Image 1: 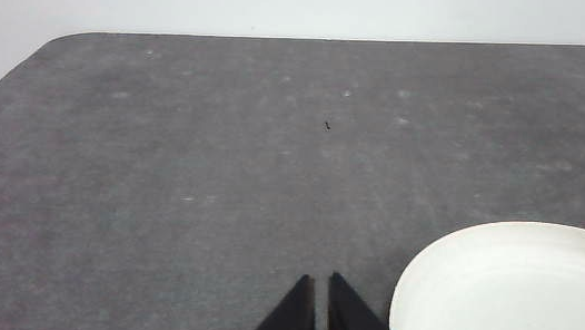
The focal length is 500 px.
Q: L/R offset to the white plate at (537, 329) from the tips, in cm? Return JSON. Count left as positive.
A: {"left_cm": -11.9}
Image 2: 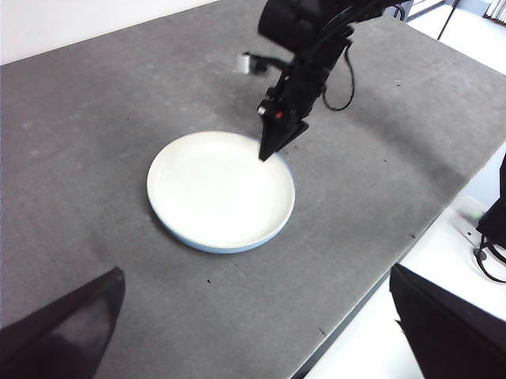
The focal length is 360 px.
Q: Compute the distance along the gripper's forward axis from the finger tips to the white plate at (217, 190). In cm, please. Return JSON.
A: {"value_cm": 40.5}
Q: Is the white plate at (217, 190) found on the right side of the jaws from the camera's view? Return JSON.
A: {"value": false}
